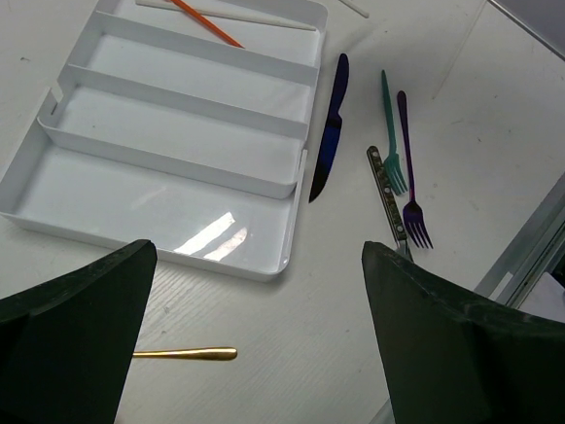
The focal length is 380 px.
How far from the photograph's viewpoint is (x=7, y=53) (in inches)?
16.38

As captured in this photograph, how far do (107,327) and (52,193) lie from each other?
0.320 metres

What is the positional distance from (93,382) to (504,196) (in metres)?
0.490

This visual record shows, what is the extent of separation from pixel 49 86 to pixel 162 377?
1.008 feet

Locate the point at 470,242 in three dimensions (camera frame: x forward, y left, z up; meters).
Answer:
(0.436, -0.212, -0.035)

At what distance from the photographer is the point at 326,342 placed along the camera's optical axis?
1.212 feet

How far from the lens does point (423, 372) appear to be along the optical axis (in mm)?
93

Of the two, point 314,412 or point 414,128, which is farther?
point 414,128

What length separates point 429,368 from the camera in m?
0.089

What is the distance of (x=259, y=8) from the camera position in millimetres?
498

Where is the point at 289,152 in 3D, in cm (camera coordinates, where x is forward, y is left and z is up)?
(43.1, -0.7, 6.8)

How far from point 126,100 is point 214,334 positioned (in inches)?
10.61

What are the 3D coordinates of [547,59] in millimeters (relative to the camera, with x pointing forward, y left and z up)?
(568, -391, 225)

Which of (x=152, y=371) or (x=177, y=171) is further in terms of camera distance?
(x=177, y=171)

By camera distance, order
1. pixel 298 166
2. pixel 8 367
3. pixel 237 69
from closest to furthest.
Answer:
1. pixel 8 367
2. pixel 298 166
3. pixel 237 69

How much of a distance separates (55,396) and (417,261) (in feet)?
1.268

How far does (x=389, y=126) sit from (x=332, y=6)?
0.203 metres

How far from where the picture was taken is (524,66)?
21.83 inches

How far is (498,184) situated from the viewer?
1.548 feet

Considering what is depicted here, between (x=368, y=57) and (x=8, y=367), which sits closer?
(x=8, y=367)

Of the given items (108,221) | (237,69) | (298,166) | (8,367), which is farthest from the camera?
(237,69)

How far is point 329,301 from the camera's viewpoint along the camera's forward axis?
384mm

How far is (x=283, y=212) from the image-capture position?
40.5 centimetres
